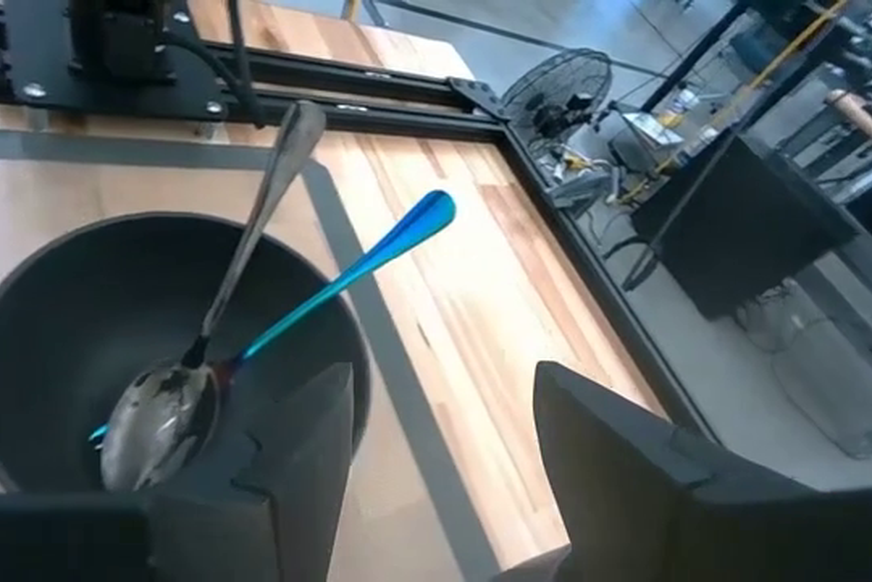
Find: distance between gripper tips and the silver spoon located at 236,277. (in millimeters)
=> Approximately 162 mm.
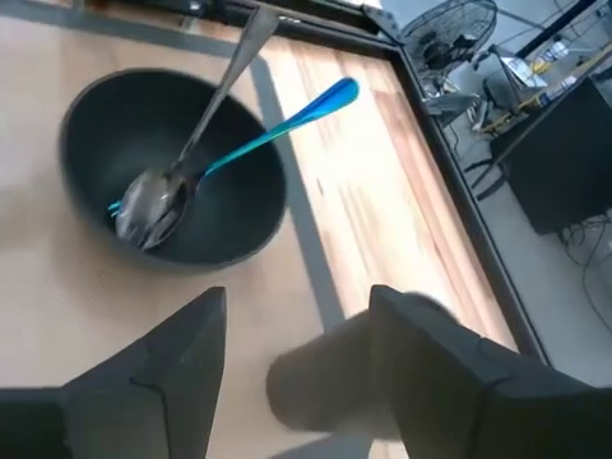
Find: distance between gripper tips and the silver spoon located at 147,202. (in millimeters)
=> Approximately 196 mm.
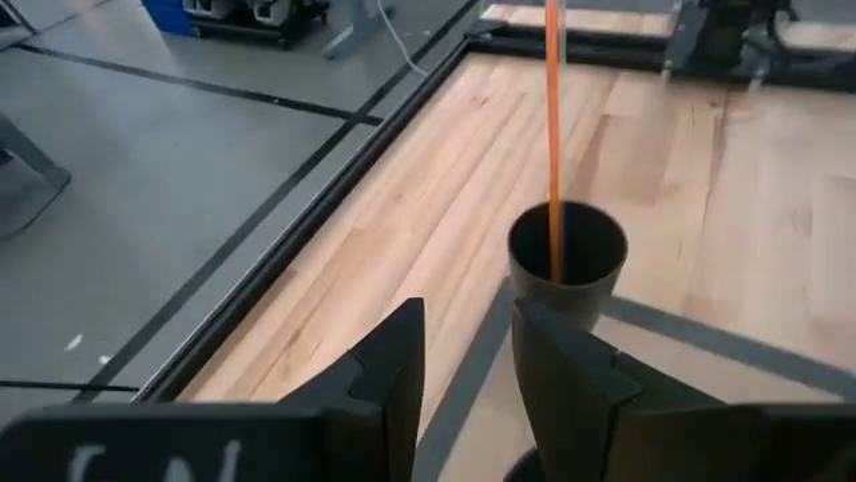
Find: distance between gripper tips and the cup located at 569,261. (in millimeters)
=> Approximately 240 mm.
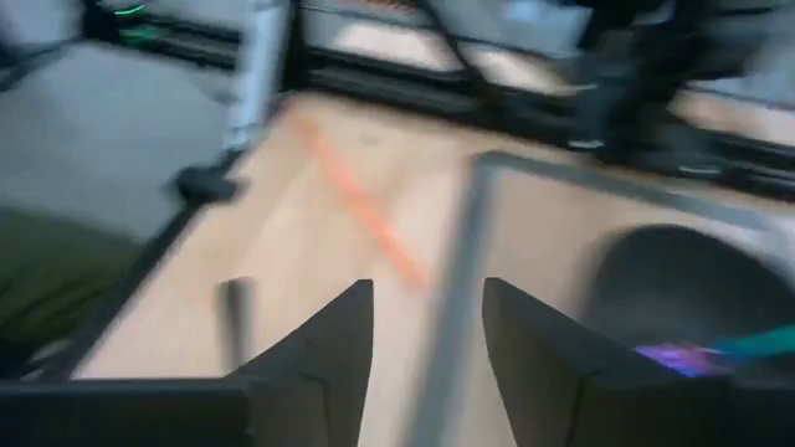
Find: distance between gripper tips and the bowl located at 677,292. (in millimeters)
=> Approximately 243 mm.
